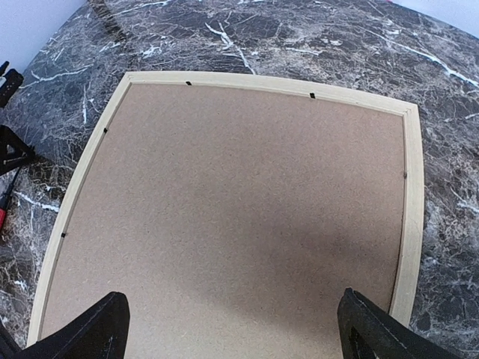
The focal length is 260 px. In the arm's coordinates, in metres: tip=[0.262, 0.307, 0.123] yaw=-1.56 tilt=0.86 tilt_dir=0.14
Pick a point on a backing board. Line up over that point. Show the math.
Backing board: pixel (239, 187)
Going straight down, the gripper lands at: (252, 297)
Offset right in the picture ~ -0.009 m
Offset up in the picture ~ 0.089 m
Picture right, in the arm's axes = (cos(yaw), sin(yaw)) = (cos(-1.56), sin(-1.56)) = (0.011, -1.000)
Picture up, in the arm's axes = (-sin(yaw), cos(yaw)) = (1.000, 0.011)
Move = offset right * picture right + offset up * picture up = -0.009 * (0.011, -1.000) + 0.089 * (1.000, 0.011) = (0.089, 0.010) m
New position = tip + move = (0.262, 0.307) + (0.089, 0.010) = (0.351, 0.317) m
Distance to move = sqrt(0.089**2 + 0.010**2) = 0.090 m
Lined up to begin with (within 0.02 m)? 0.090 >= 0.02, so no
